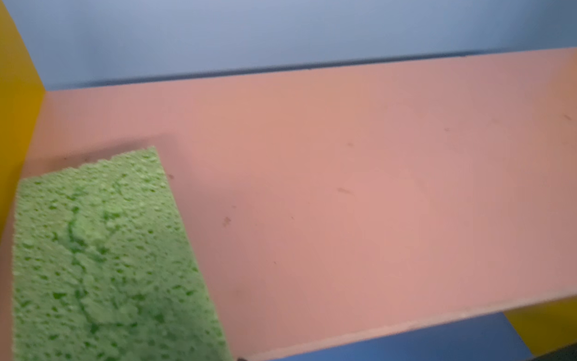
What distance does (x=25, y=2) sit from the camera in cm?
25.3

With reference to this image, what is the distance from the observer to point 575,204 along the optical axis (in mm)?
216

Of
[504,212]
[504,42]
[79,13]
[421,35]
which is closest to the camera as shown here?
[504,212]

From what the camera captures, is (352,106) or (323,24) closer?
(352,106)

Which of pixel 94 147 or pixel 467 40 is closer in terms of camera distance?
pixel 94 147

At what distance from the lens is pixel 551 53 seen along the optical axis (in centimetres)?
35.0

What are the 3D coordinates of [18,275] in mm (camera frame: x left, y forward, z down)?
(104, 101, 34)

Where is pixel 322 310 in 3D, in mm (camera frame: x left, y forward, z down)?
(-14, 142, 55)

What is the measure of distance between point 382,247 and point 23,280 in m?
0.16

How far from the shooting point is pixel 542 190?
219 mm

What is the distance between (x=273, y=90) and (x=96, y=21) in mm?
197

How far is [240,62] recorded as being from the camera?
1.176 feet

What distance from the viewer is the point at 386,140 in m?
0.23

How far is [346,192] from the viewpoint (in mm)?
190

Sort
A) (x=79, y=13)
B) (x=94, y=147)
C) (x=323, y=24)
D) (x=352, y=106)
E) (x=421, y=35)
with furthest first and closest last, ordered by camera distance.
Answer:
(x=421, y=35)
(x=323, y=24)
(x=79, y=13)
(x=352, y=106)
(x=94, y=147)

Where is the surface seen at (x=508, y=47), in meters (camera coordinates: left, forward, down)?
(-0.269, 0.464, -0.154)

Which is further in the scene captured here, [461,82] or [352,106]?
[461,82]

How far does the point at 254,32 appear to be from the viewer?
1.120ft

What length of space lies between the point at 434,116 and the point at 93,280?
24.3 cm

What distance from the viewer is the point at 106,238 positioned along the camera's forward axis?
11.7cm

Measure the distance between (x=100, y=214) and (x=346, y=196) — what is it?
13.1 centimetres

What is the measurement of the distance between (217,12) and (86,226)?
0.27 metres

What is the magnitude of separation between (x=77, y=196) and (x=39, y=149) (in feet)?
0.24
